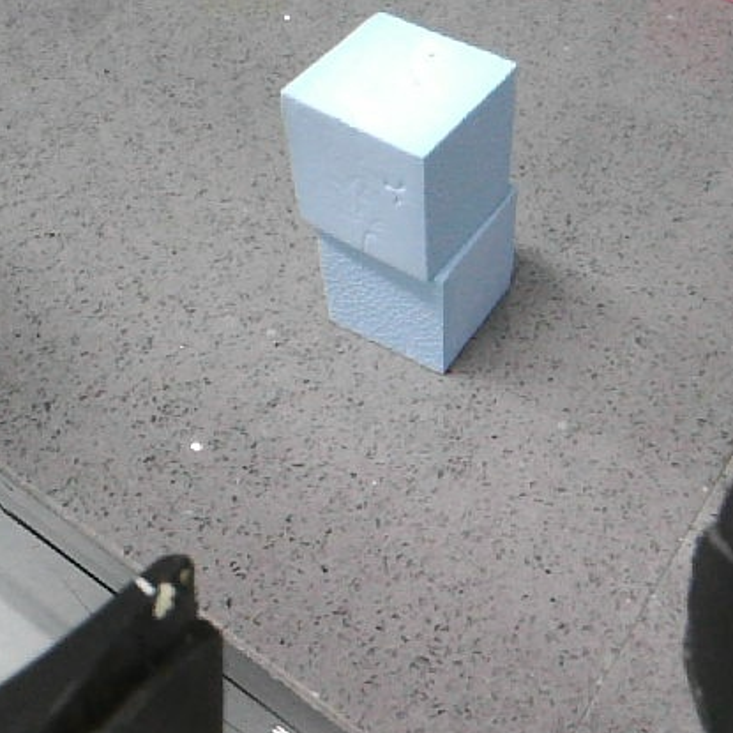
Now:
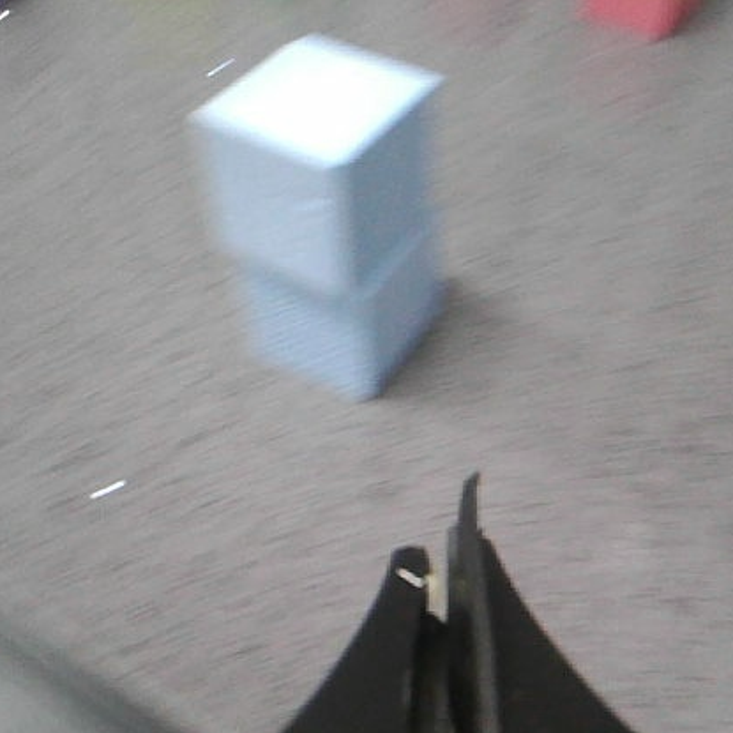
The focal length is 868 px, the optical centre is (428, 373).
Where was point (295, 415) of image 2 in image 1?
[374, 384]
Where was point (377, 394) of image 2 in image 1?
[450, 368]
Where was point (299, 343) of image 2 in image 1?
[380, 313]
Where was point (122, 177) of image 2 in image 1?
[195, 130]
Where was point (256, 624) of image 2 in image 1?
[342, 589]
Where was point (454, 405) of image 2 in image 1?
[529, 381]
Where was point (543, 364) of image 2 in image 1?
[617, 343]
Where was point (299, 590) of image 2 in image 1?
[382, 558]
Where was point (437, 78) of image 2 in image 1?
[509, 37]
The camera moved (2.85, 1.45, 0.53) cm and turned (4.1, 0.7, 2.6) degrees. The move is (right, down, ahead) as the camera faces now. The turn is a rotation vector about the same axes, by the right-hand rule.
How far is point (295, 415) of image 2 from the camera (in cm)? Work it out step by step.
Same point in image 1: (374, 384)
Lens distortion: small
Without the rotation = (374, 384) rotated by (-4.1, -0.7, -2.6) degrees = (365, 449)
Disparity in x = 365 - 295 = 70 px
Pixels from centre = 365 - 428 = -63 px
Depth = (focal length × move right - pixels from centre × move ahead) / disparity = (868 × 2.85 - (-63) × 0.53) / 70 = (2473.8 - (-33.39)) / 70 = 2507.19 / 70 = 35.8 cm
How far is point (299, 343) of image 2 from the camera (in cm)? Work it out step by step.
Same point in image 1: (380, 313)
Lens distortion: small
Without the rotation = (380, 313) rotated by (-4.1, -0.7, -2.6) degrees = (368, 378)
Disparity in x = 368 - 299 = 69 px
Pixels from centre = 368 - 428 = -60 px
Depth = (focal length × move right - pixels from centre × move ahead) / disparity = (868 × 2.85 - (-60) × 0.53) / 69 = (2473.8 - (-31.8)) / 69 = 2505.6 / 69 = 36.3 cm
